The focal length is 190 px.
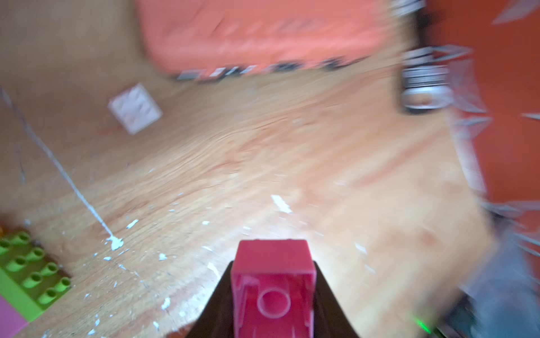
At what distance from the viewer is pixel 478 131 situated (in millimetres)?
392

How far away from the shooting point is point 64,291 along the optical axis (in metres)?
0.17

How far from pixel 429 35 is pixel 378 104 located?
0.17m

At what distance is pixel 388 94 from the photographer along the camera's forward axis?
0.32m

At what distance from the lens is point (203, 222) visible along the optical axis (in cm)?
21.4

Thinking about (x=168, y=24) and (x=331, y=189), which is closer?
(x=168, y=24)

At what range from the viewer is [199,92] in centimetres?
22.0

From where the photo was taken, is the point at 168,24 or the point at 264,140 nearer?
the point at 168,24

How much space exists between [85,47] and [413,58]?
46.2cm

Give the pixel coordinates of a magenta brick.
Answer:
[272,292]

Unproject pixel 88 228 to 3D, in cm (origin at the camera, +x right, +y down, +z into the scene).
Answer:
(-17.6, 5.8, 18.0)

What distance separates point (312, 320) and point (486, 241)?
1.790 ft

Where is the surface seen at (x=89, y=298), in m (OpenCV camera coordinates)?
(-0.173, 0.119, 0.177)

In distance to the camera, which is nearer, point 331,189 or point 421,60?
point 331,189

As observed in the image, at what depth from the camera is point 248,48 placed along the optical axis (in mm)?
185

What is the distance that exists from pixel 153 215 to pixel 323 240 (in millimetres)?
212

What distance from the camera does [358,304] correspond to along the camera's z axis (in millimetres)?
277

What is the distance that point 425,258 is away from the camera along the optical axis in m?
0.33
